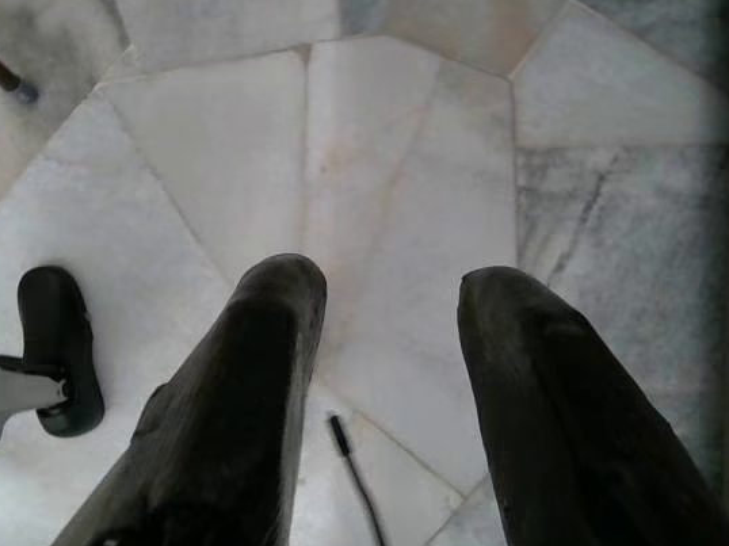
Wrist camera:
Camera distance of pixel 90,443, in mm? 656 millimeters
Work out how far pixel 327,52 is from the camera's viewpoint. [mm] 626 millimeters
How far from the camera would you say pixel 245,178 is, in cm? 63.8 centimeters
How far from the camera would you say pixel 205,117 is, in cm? 62.2 centimeters
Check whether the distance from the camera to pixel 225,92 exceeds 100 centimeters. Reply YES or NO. NO
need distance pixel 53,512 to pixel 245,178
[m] 0.465 meters
